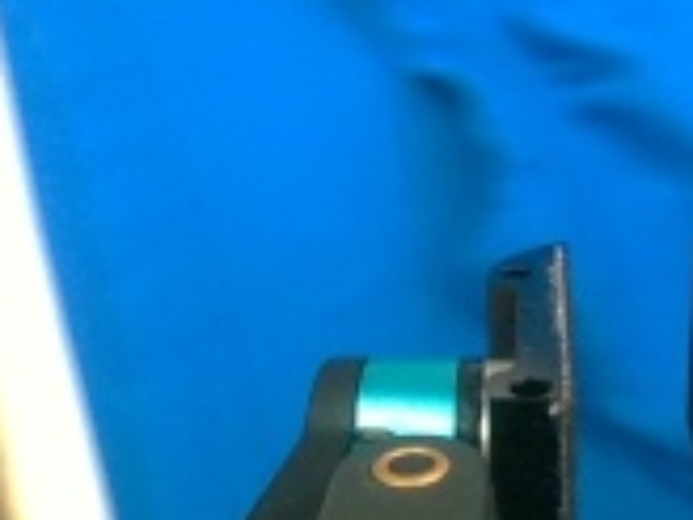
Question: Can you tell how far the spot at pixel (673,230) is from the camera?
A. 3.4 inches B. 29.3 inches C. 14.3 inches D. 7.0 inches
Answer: D

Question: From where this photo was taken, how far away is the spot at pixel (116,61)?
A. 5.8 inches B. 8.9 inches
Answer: B

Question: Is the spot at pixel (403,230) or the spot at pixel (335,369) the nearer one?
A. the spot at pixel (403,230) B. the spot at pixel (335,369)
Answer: B

